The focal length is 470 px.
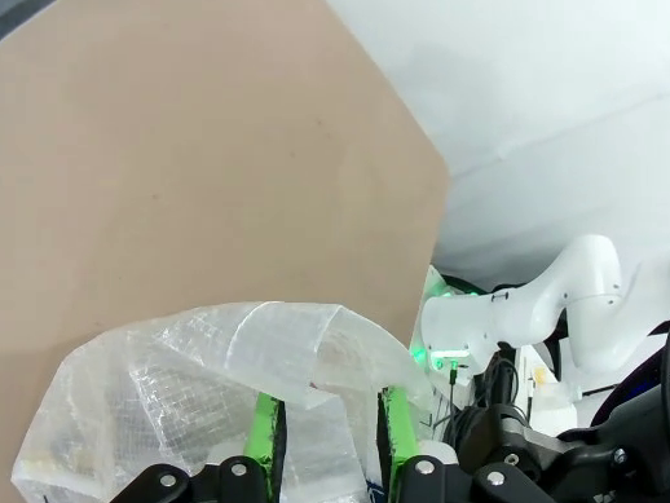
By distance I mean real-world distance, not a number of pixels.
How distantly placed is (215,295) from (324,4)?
518mm

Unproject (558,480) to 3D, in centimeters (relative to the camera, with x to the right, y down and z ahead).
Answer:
(8.0, 8.0, 13.9)

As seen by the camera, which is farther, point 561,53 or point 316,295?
point 561,53

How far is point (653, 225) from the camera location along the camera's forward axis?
1.465 metres

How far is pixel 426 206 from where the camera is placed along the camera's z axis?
2.407 feet

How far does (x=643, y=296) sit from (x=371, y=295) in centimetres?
45.9

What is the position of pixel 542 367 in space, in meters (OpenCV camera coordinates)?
(0.549, 0.302, 1.129)

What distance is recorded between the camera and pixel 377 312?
58.2 cm

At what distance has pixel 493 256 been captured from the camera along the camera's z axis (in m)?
1.796

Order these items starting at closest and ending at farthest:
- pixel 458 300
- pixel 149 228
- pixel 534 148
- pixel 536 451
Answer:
1. pixel 536 451
2. pixel 149 228
3. pixel 458 300
4. pixel 534 148

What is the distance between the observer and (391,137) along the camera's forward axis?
70.6 centimetres

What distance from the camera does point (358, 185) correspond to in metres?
0.613

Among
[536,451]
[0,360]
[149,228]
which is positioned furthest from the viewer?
[149,228]

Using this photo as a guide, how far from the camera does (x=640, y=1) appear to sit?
0.864 metres

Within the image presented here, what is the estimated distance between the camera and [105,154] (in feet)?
1.163

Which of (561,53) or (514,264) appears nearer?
(561,53)

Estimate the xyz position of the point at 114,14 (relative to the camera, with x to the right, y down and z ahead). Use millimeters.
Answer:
(-215, -236, 386)

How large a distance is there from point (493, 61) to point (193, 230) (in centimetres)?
101.8

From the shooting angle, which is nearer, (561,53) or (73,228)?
(73,228)

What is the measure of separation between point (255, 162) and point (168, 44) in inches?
6.22

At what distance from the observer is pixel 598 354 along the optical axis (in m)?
0.681

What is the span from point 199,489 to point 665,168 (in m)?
1.637

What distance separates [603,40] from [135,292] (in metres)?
1.205
